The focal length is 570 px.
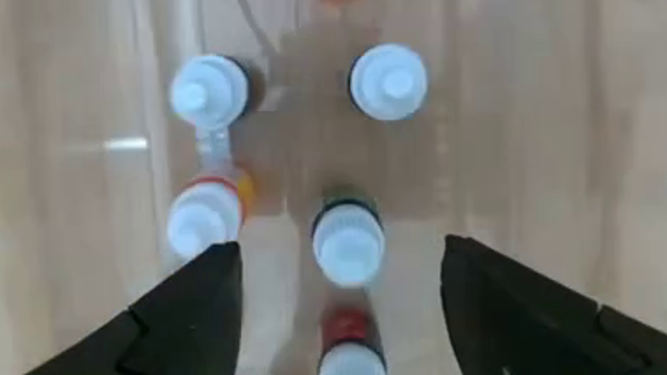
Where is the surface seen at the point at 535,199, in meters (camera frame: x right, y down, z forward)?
(0.058, 0.003, 0.169)

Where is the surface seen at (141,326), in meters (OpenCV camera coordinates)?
(-0.024, 0.017, 0.069)

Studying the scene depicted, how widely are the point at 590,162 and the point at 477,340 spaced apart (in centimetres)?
9.5

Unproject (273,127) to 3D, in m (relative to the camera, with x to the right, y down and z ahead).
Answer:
(-0.018, -0.017, 0.163)

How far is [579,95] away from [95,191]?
5.60 inches

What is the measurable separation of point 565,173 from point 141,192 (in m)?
0.123

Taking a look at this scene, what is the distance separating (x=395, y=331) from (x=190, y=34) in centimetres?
10.7

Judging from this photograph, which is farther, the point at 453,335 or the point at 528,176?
the point at 528,176

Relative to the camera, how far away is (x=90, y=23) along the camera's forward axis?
15.5cm

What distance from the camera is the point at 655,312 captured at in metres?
0.178

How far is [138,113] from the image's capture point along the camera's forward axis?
0.528 ft

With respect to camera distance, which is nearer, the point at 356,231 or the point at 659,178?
the point at 356,231

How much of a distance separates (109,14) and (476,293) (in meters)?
0.125

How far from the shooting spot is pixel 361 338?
16.2 cm

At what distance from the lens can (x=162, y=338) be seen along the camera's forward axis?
0.218 feet

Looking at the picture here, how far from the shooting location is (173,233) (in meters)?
0.130

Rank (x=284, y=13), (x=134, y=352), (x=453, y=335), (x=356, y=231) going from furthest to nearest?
(x=284, y=13), (x=356, y=231), (x=453, y=335), (x=134, y=352)

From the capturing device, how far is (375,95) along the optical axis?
4.63 inches

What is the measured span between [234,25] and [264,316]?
8.7 centimetres

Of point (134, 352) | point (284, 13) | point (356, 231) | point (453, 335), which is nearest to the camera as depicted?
point (134, 352)

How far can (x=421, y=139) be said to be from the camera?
16.5 centimetres

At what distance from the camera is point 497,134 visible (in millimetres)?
165

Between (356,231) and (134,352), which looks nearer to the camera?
(134,352)
